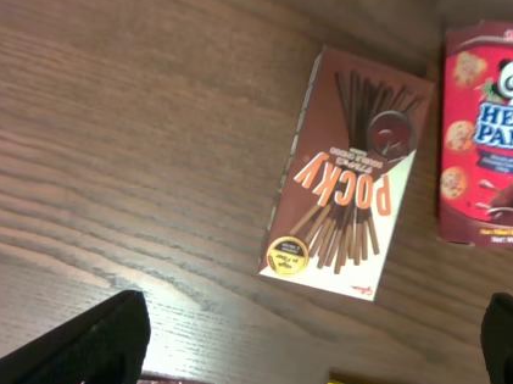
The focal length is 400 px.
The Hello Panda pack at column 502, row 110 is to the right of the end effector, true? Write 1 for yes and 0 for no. 1
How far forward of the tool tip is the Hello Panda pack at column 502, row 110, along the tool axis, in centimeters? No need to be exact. 17 cm.
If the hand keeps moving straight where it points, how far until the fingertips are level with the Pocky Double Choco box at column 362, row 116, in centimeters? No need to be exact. 17 cm.
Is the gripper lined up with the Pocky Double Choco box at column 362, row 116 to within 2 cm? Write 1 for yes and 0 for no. 0
